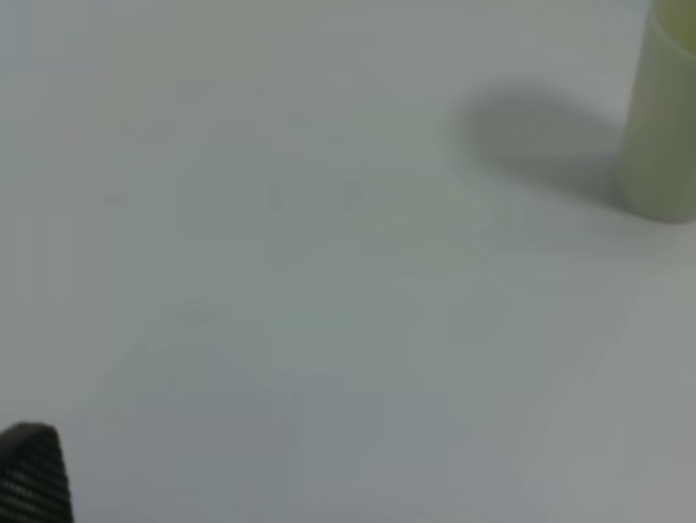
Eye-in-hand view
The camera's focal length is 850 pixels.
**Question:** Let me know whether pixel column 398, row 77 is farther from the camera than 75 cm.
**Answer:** No

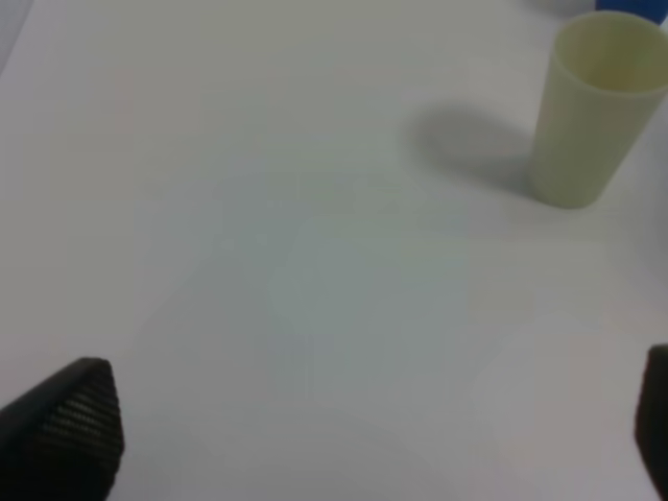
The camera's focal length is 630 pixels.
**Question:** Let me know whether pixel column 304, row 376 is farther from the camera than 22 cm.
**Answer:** Yes

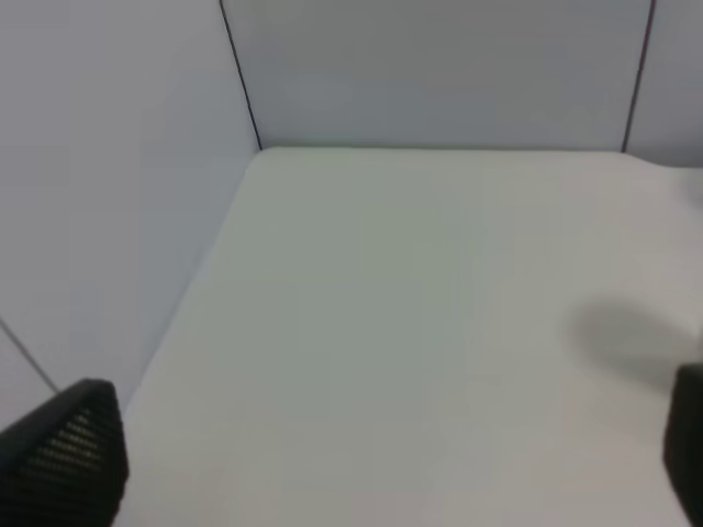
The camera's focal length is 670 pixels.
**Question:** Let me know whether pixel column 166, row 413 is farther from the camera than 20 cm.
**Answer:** Yes

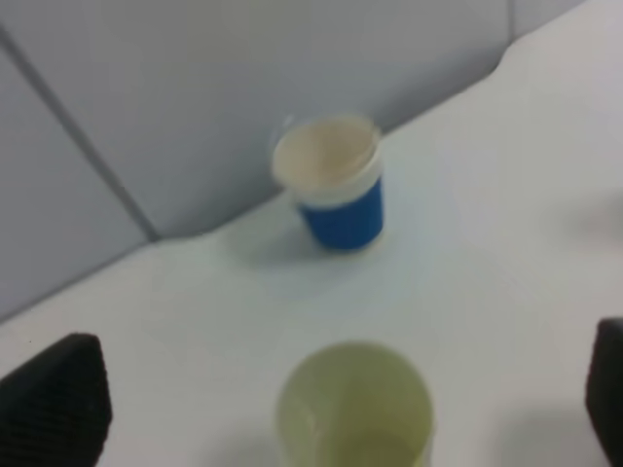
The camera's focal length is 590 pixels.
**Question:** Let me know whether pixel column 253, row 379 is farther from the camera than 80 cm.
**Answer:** No

